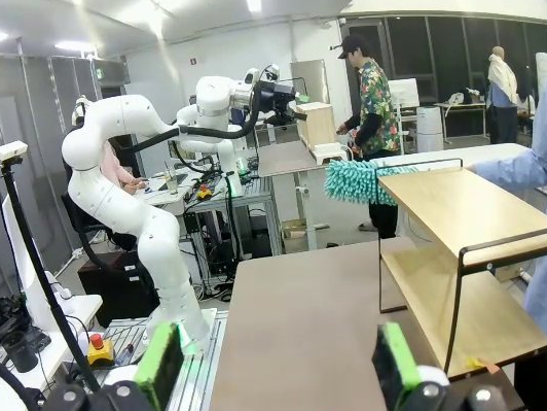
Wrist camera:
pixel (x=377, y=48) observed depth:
4.84 meters
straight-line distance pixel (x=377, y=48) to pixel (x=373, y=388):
5.08 meters
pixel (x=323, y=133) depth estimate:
2.64 meters
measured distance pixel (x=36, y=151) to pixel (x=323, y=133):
3.01 meters
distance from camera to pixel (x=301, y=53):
5.17 meters
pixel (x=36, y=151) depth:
3.47 meters
